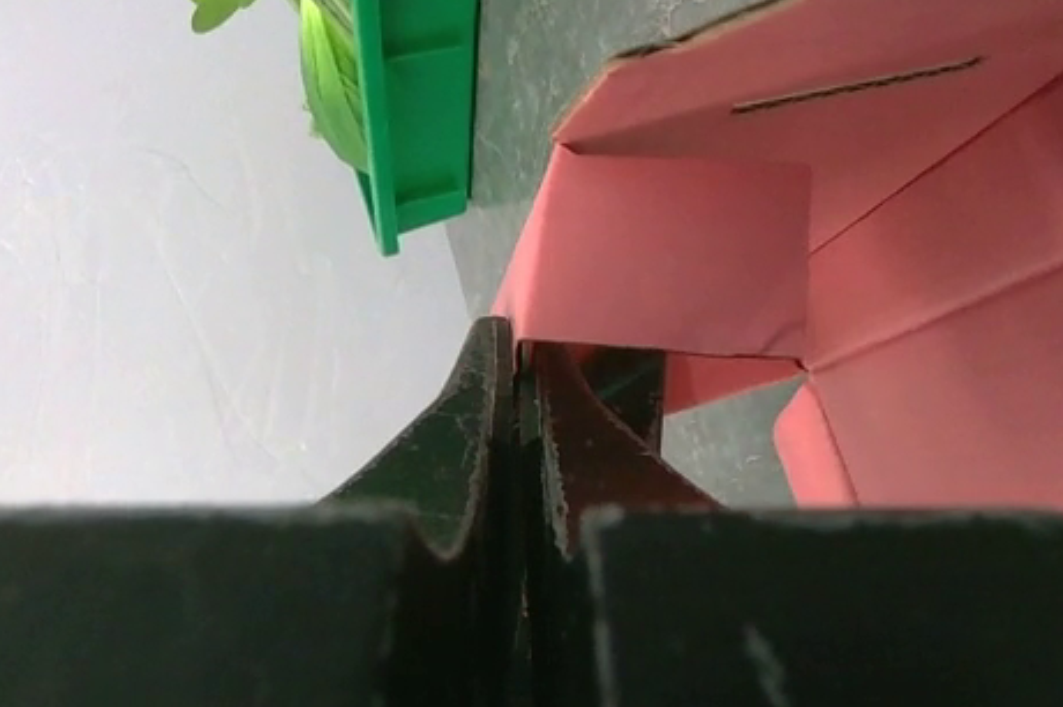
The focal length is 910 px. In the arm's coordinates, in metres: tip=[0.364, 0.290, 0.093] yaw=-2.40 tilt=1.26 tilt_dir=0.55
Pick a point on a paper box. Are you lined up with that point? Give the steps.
Paper box: at (916, 185)
Spot straight below the gripper: (903, 248)
Error right in the image ~ -0.002 m
Error up in the image ~ 0.013 m
Image right, in the arm's axes = (cos(yaw), sin(yaw)) = (cos(-2.40), sin(-2.40)) = (-0.737, -0.675)
Image up, in the arm's axes = (-sin(yaw), cos(yaw)) = (0.675, -0.737)
Move = error right * image right + error up * image up = -0.002 * (-0.737, -0.675) + 0.013 * (0.675, -0.737) = (0.010, -0.008) m
New position = tip + move = (0.364, 0.290) + (0.010, -0.008) = (0.374, 0.282) m
Length of the move = sqrt(0.010**2 + (-0.008)**2) = 0.013 m
Lined up (within 0.02 m)? 0.013 < 0.02, so yes
